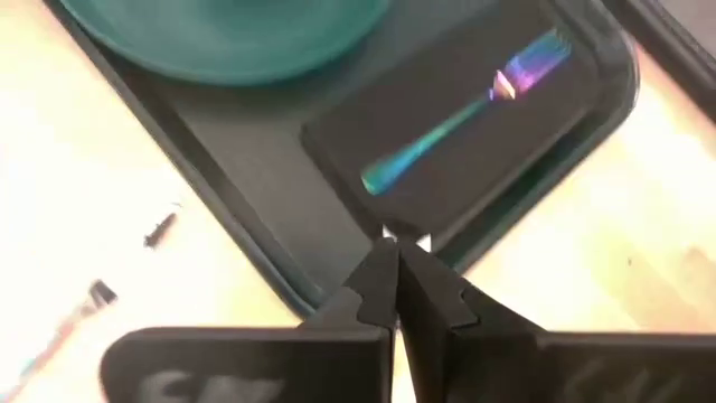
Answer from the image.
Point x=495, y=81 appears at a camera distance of 31 centimetres.
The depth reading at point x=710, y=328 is 29 centimetres.
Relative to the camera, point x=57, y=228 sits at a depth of 24 centimetres.
